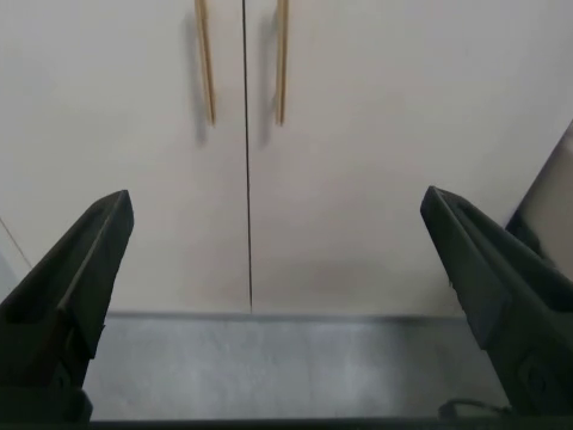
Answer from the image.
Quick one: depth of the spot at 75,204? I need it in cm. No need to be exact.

Approx. 56cm.

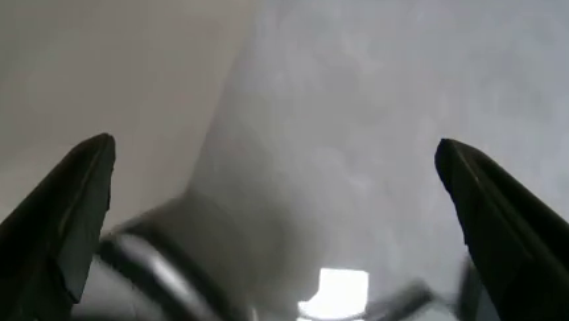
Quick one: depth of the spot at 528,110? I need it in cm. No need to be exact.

Approx. 75cm.

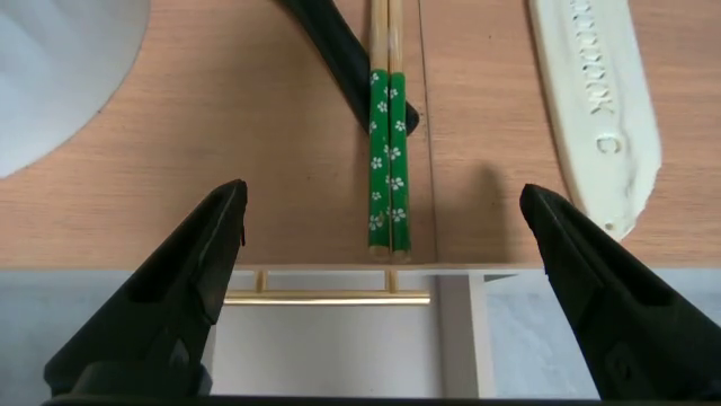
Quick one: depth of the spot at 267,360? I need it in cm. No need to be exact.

Approx. 52cm.

